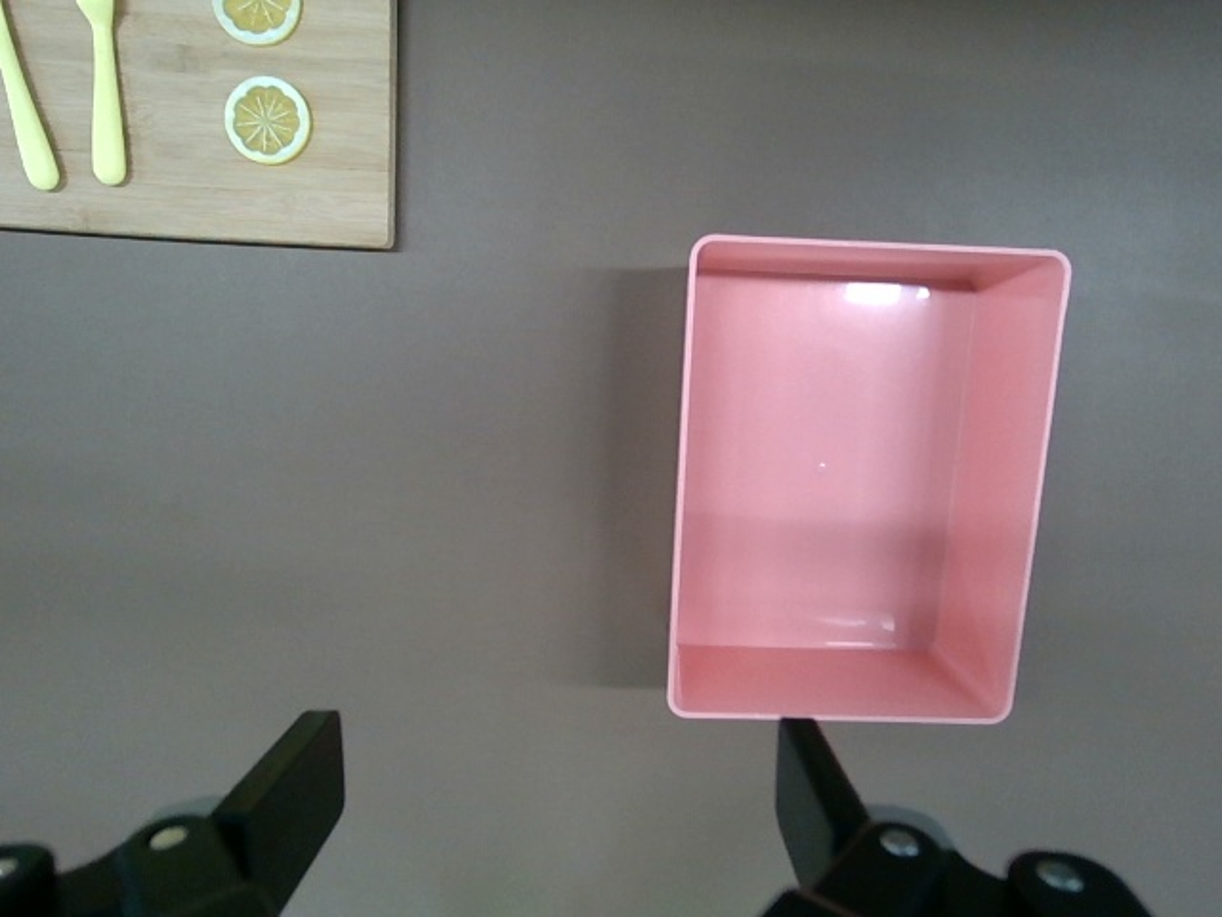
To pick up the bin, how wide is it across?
Approx. 0.249 m.

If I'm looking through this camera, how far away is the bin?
Approx. 0.511 m.

